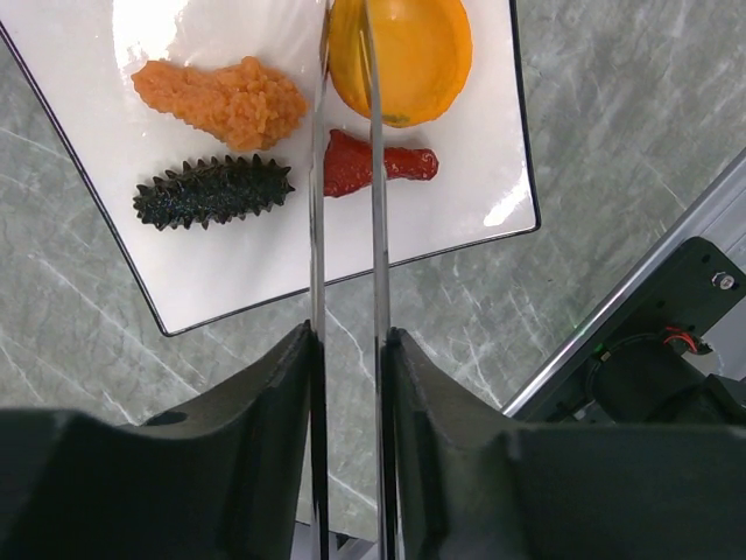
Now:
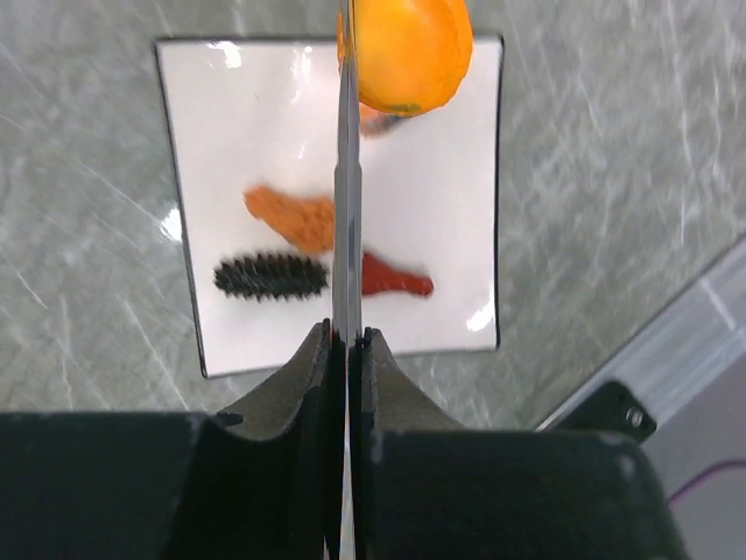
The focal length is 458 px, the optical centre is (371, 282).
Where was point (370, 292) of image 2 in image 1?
[349, 186]
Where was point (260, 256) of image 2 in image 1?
[187, 165]
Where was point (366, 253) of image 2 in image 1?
[334, 132]
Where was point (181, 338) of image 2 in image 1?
[130, 292]
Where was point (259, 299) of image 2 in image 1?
[205, 225]
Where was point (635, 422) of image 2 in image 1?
[725, 285]
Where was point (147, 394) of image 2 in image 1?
[115, 361]
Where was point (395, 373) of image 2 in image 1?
on the gripper
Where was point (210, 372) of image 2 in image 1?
[171, 329]
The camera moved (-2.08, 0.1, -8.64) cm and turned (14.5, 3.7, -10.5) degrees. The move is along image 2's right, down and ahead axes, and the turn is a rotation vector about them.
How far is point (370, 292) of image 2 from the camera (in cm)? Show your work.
Match in image 1: (349, 186)
Lens distortion: small
Without the rotation = (349, 186) rotated by (-14.5, -3.7, 10.5) degrees = (327, 297)
Shift in x = 327 - 370 = -43 px
Pixels from centre = 327 - 371 = -44 px
Depth = (focal length * move right - pixels from centre * move ahead) / shift = (458 * (-2.08) - (-44) * (-8.64)) / (-43) = (-952.64 - 380.16) / (-43) = -1332.8 / (-43) = 31.0 cm
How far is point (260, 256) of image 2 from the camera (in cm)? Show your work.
Match in image 1: (187, 165)
Lens distortion: small
Without the rotation = (187, 165) rotated by (-14.5, -3.7, 10.5) degrees = (174, 248)
Shift in x = 174 - 260 = -86 px
Pixels from centre = 174 - 371 = -197 px
Depth = (focal length * move right - pixels from centre * move ahead) / shift = (458 * (-2.08) - (-197) * (-8.64)) / (-86) = (-952.64 - 1702.08) / (-86) = -2654.72 / (-86) = 30.9 cm
